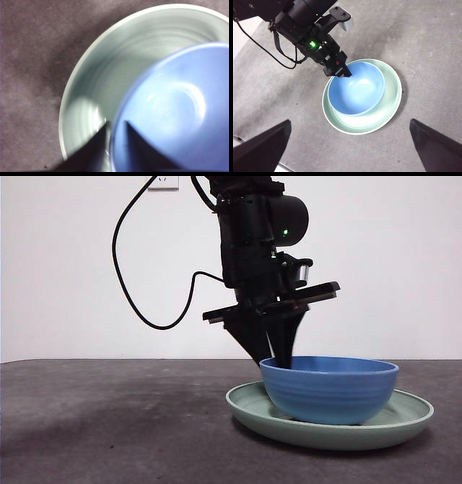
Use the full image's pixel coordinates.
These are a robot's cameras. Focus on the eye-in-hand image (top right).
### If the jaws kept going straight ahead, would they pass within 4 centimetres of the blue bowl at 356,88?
no

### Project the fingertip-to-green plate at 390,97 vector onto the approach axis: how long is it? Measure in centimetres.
That'd be 23.7 centimetres.

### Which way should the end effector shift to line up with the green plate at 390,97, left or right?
My answer: right.

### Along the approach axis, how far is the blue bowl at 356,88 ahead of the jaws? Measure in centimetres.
28.2 centimetres more.

